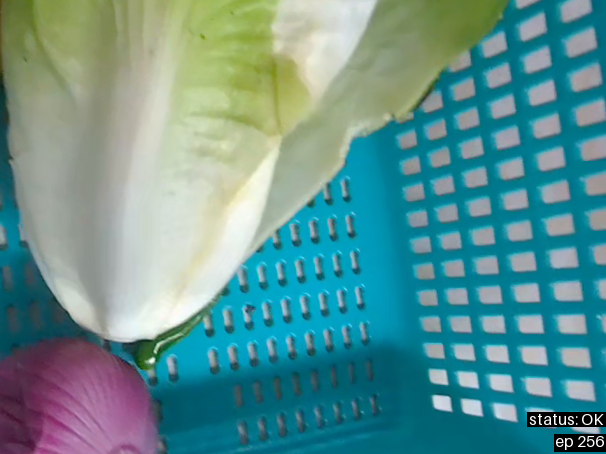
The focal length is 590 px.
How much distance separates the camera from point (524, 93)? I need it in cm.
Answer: 24.7 cm
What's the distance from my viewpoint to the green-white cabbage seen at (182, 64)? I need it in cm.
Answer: 15.8 cm
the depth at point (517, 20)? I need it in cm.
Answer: 24.9 cm
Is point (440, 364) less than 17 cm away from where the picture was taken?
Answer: no
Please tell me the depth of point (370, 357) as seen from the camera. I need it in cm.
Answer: 28.5 cm
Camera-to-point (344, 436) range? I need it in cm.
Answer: 27.5 cm
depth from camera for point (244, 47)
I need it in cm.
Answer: 16.6 cm
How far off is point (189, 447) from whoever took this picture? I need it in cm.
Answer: 24.3 cm
